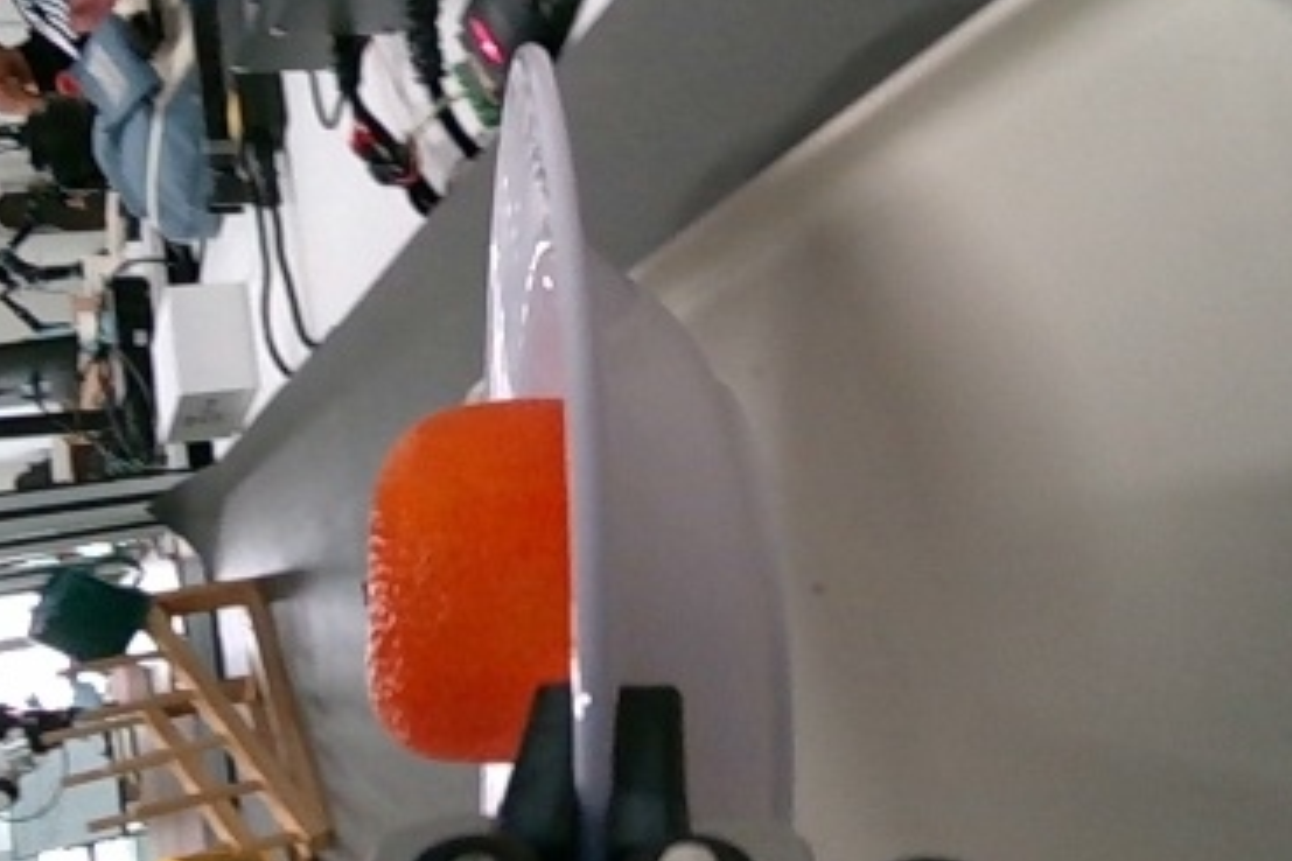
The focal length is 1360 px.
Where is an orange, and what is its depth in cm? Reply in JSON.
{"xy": [470, 491], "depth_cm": 21.7}
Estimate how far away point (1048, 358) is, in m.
0.216
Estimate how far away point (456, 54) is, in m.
0.481
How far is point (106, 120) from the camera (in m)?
1.165
